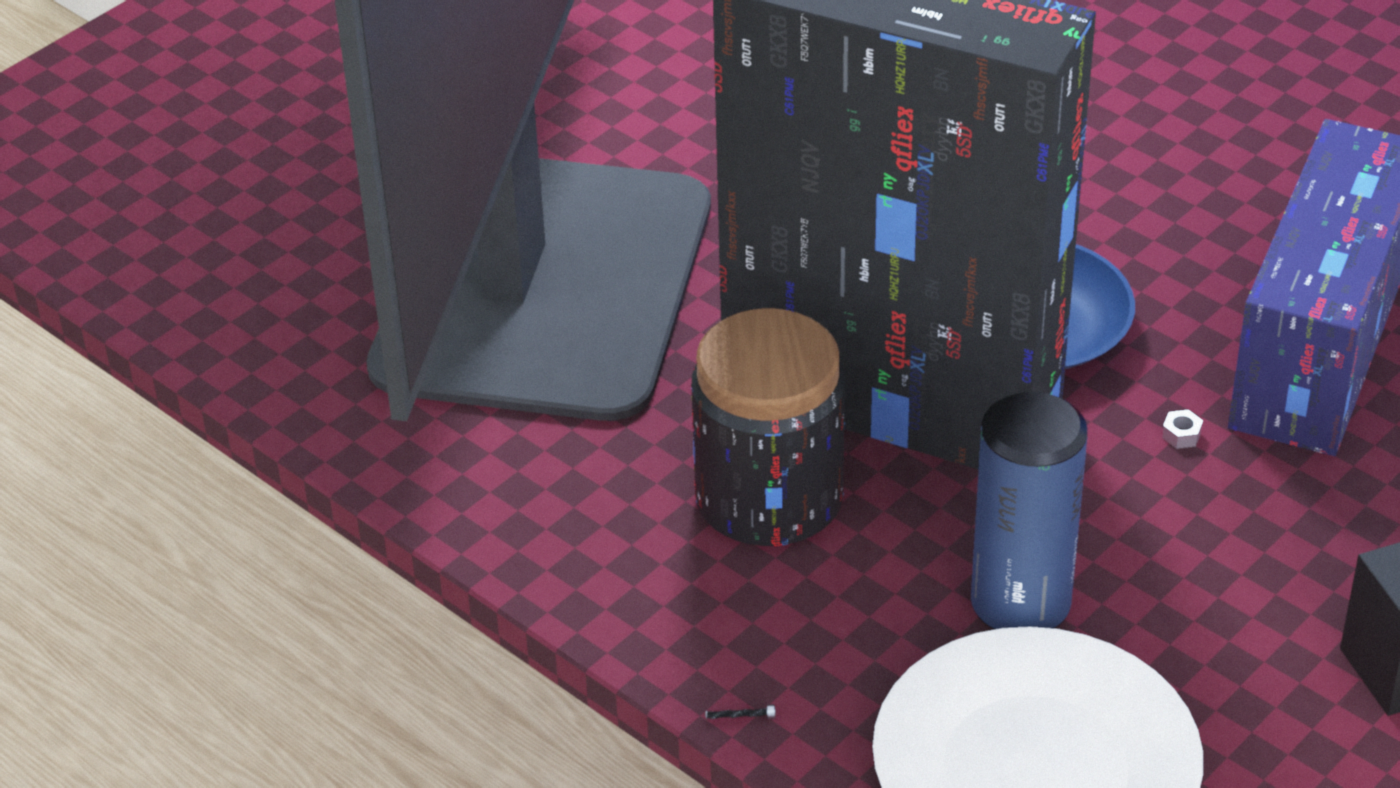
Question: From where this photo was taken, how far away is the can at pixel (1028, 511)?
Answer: 142 cm

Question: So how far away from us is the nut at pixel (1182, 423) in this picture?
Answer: 160 cm

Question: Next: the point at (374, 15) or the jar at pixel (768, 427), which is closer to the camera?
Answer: the point at (374, 15)

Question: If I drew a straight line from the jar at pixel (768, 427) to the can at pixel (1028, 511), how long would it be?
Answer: 15 cm

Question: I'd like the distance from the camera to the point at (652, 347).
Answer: 165 cm

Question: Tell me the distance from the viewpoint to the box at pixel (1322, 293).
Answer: 154 cm

